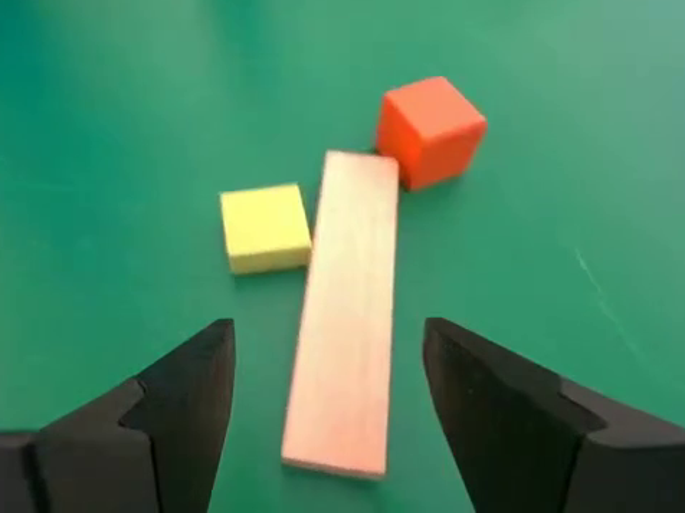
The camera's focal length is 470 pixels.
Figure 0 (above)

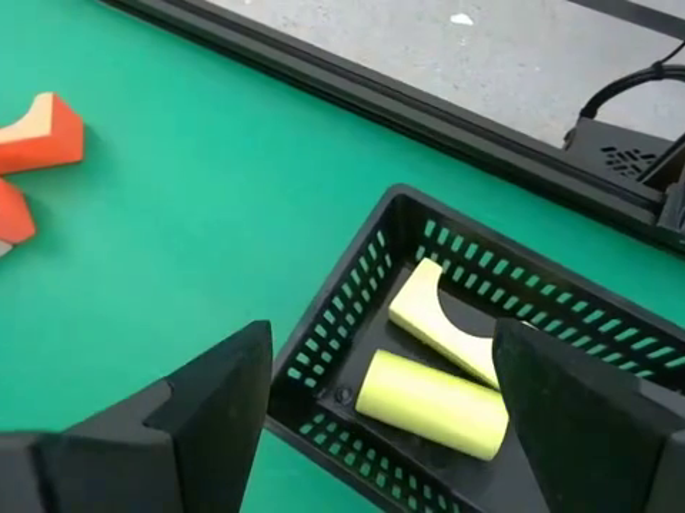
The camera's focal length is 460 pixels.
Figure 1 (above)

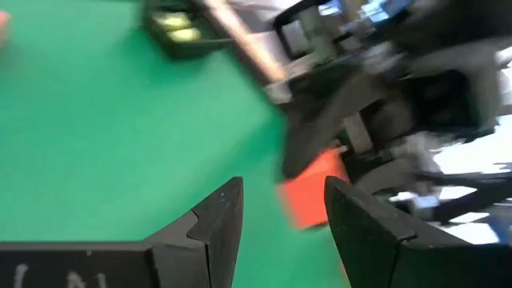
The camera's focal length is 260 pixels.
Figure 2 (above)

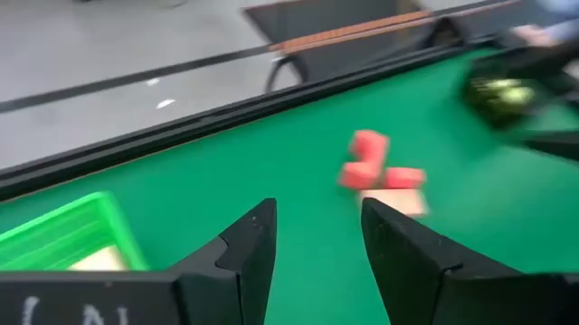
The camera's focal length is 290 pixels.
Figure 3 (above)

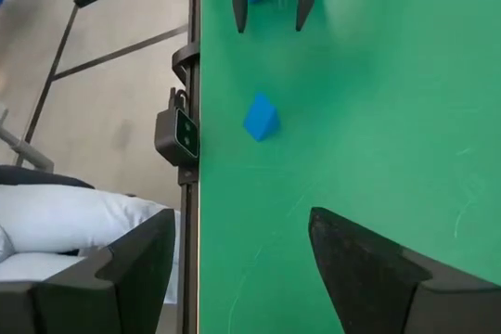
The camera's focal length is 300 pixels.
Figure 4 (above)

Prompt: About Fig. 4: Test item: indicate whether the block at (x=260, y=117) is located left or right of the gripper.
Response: right

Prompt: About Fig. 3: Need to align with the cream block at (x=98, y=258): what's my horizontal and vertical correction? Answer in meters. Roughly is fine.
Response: 0.16 left, then 0.09 down

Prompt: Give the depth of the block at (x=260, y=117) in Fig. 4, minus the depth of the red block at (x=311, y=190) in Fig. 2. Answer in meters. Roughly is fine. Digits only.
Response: 0.17

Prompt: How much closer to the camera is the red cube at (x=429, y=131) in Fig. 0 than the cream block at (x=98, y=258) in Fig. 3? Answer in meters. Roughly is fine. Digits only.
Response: 0.05

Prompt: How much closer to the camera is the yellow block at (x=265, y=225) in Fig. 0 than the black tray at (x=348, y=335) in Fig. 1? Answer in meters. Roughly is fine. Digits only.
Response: 0.06

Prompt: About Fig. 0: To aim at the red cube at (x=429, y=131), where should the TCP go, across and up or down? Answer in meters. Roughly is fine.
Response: 0.04 right, then 0.04 up

